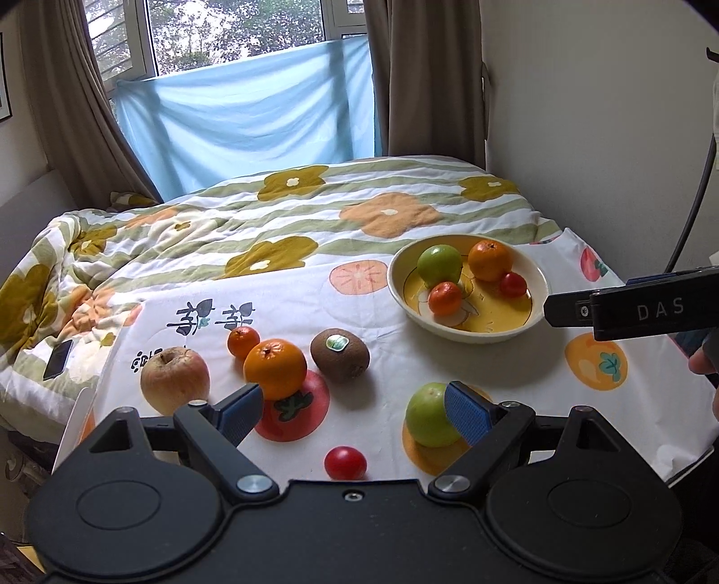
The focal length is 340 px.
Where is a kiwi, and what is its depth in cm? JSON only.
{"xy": [340, 362], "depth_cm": 30.8}
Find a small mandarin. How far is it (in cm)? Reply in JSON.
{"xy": [445, 298], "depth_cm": 35.4}
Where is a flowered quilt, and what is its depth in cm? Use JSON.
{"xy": [288, 211], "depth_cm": 105.1}
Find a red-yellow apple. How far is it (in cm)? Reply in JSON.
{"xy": [175, 380], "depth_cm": 27.2}
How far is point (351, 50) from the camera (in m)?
1.25
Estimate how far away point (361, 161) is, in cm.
130.7
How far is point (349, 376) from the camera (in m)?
0.31
